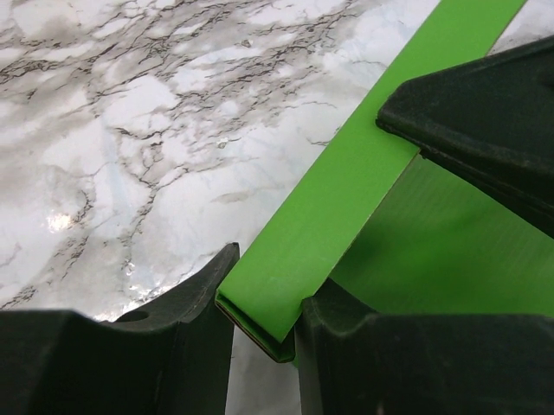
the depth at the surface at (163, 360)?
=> Looks like 0.052 metres.
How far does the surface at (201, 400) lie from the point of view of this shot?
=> 0.076 metres.
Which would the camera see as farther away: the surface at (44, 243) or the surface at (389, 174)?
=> That's the surface at (44, 243).
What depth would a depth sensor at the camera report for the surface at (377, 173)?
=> Looks like 0.095 metres.
